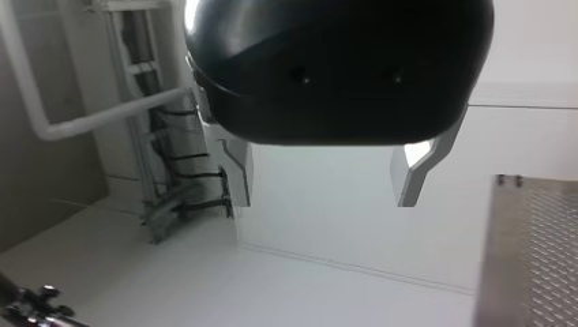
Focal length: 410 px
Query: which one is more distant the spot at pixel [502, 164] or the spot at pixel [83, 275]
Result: the spot at pixel [83, 275]
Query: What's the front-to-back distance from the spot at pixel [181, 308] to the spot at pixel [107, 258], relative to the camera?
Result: 0.36 m
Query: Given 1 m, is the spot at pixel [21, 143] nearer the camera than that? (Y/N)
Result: N
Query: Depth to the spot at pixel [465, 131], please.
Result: 1.28 m
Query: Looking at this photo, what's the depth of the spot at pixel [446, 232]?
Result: 1.45 m
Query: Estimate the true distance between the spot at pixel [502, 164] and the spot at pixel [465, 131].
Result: 0.15 m
